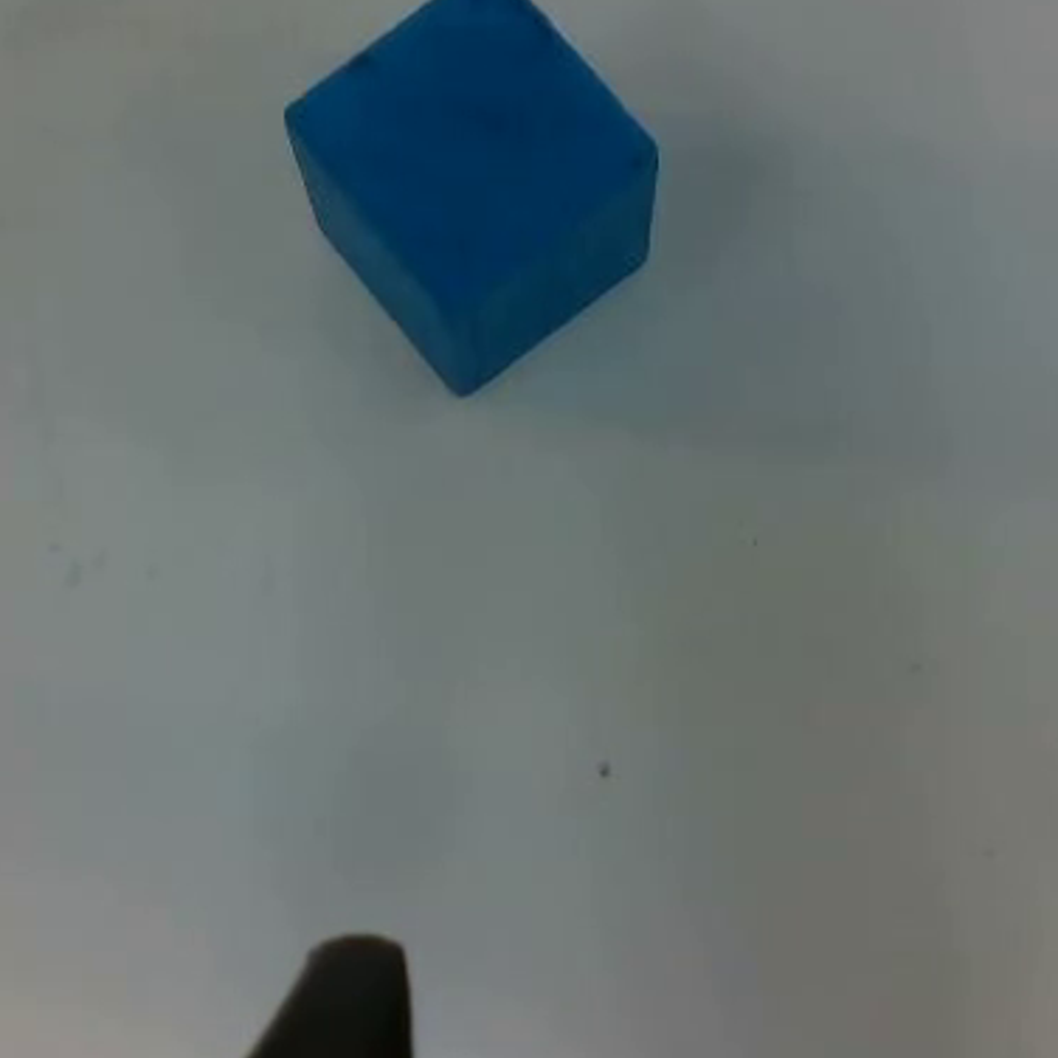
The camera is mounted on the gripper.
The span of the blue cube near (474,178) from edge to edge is 62 mm.
